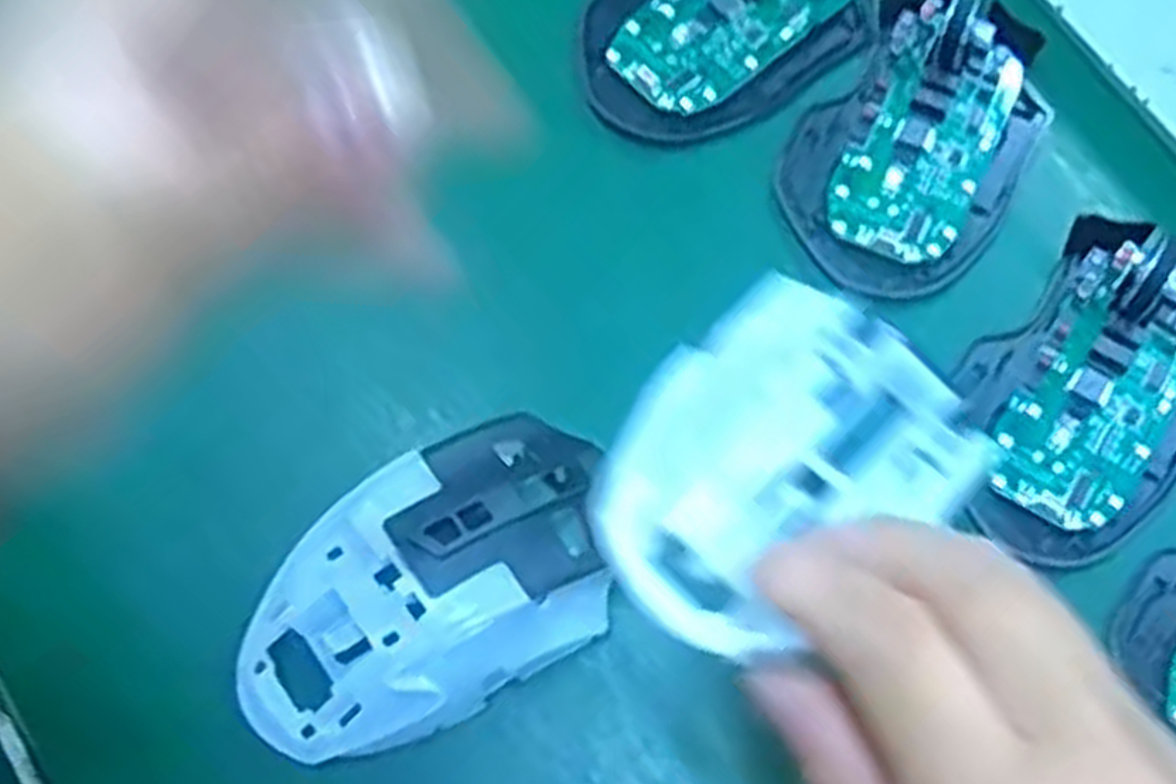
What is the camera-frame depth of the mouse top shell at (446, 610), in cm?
31.3
